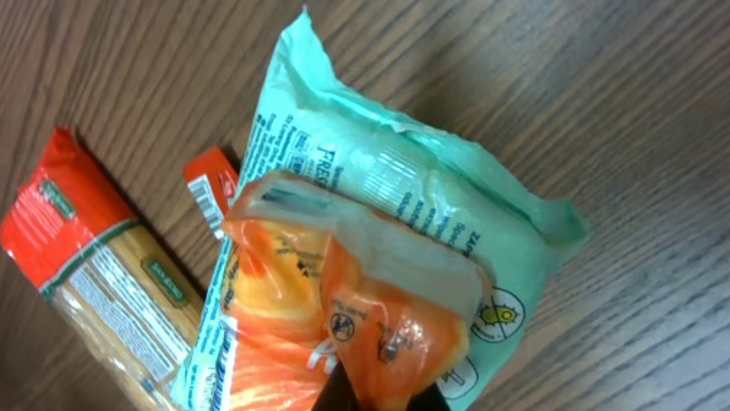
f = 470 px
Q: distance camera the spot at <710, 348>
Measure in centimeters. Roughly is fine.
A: 18 cm
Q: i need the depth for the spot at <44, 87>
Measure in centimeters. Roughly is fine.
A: 28 cm
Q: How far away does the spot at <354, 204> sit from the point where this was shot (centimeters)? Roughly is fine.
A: 9 cm
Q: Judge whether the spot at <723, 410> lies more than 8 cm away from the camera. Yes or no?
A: yes
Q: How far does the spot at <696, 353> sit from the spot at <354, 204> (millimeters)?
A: 173 mm
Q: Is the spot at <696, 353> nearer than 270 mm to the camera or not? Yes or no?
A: yes
